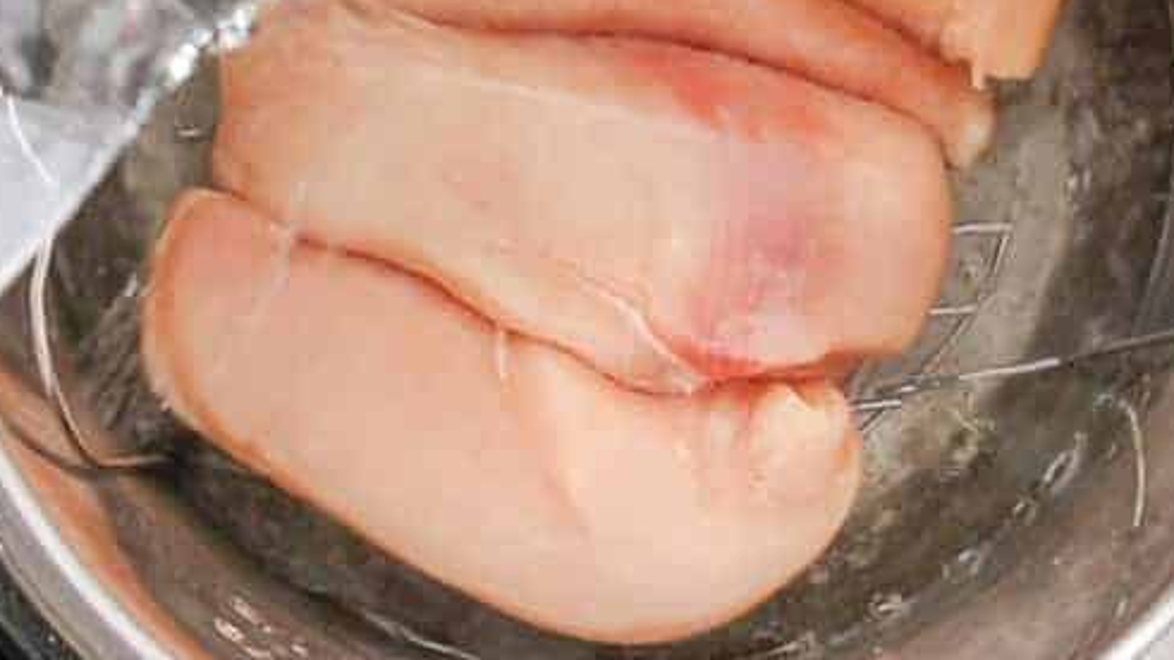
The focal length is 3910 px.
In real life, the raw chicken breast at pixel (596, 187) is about 13.4 cm long.
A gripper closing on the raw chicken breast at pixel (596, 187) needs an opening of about 5.7 cm.
